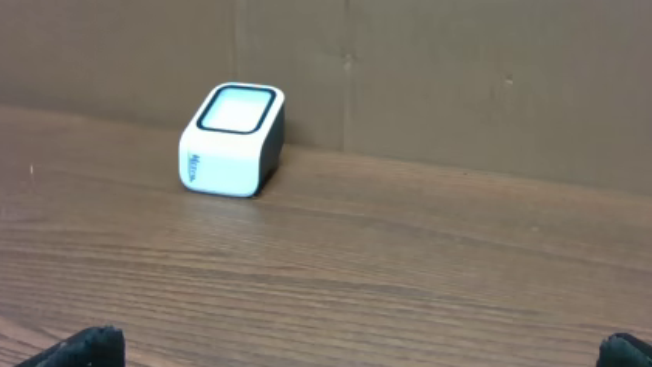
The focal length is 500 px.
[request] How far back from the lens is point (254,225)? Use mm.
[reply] 493
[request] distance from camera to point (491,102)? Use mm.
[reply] 580
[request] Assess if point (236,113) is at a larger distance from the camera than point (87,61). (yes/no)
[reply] no
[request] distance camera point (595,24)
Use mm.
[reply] 511
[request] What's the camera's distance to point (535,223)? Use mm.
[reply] 502
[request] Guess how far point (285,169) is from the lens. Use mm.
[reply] 607
